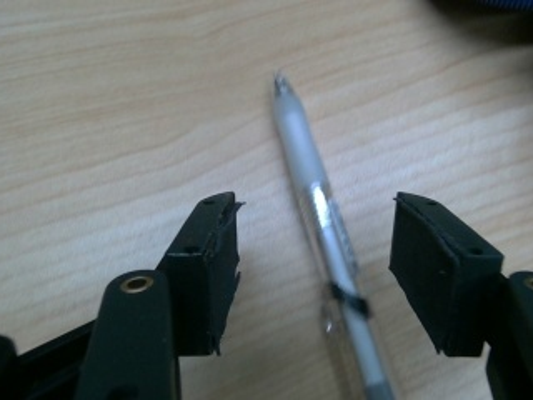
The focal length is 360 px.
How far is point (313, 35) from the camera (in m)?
0.16
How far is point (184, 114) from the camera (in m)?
0.14
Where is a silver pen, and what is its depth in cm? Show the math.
Location: (325, 229)
Edge pixels: (312, 244), (345, 232)
Size in pixels = sqrt((345 - 312)^2 + (244 - 232)^2) = 35 px
Real size ≈ 1.1 cm
Distance = focal length * real size / size in pixels = 360 * 1.1 / 35 = 11.3 cm
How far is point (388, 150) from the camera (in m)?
0.14
